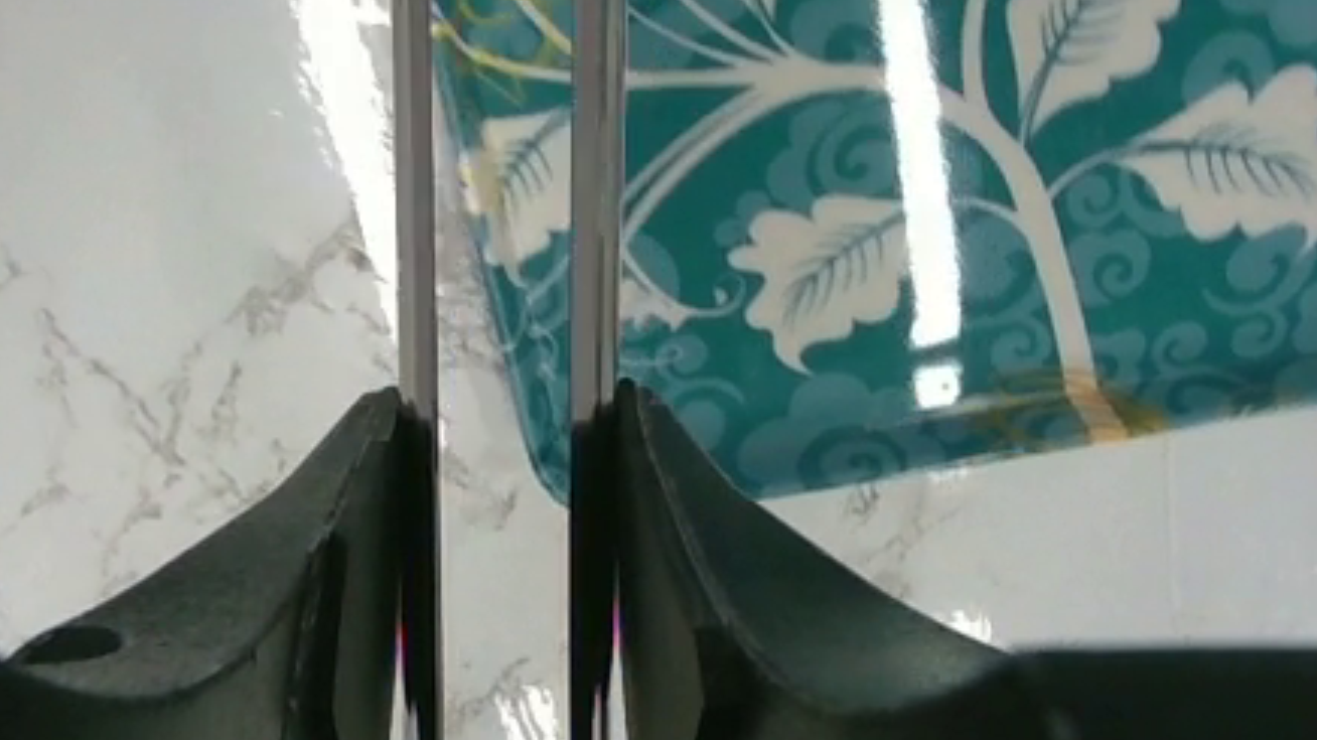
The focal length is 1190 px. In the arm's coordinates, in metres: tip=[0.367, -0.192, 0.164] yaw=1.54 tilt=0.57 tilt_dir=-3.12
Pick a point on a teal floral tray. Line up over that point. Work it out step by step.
Teal floral tray: pixel (1052, 122)
Going straight down, the gripper lands at: (539, 154)
Error right in the image ≈ 0.125 m
Error up in the image ≈ 0.008 m
Image right, in the arm's axes = (cos(yaw), sin(yaw)) = (cos(1.54), sin(1.54)) = (0.031, 1.000)
Image up, in the arm's axes = (-sin(yaw), cos(yaw)) = (-1.000, 0.031)
Move = error right × image right + error up × image up = 0.125 × (0.031, 1.000) + 0.008 × (-1.000, 0.031) = (-0.004, 0.125) m
Target = tip + move = (0.367, -0.192) + (-0.004, 0.125) = (0.363, -0.067) m
Distance to move = √((-0.004)² + 0.125²) = 0.125 m
Lined up before the move (within 0.02 m)? 0.125 ≥ 0.02, so no
